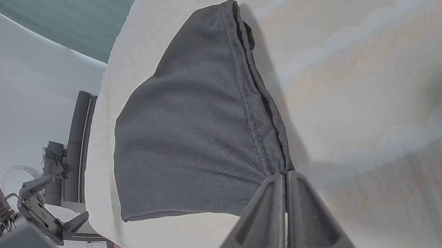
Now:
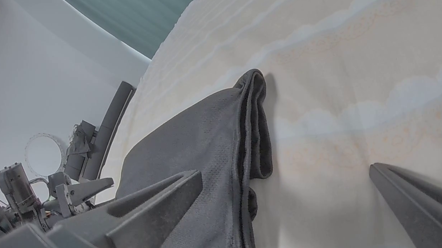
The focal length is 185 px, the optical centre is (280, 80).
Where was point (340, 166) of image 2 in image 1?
[299, 7]
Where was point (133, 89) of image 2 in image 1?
[93, 94]
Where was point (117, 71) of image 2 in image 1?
[73, 82]
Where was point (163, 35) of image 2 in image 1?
[115, 34]
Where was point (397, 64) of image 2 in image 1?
out of view
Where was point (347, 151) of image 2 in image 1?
[301, 0]
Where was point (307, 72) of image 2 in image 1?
out of view
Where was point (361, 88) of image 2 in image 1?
out of view
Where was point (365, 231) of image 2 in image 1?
[321, 24]
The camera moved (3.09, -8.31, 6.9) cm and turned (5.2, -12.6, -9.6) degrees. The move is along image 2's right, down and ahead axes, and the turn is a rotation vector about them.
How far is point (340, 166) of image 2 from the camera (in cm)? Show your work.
In image 1: (299, 7)
Lens distortion: too large to triangulate
Depth ~ 8.0 cm
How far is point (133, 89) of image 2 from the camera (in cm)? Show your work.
In image 1: (93, 94)
Lens distortion: too large to triangulate
Depth ~ 188.6 cm
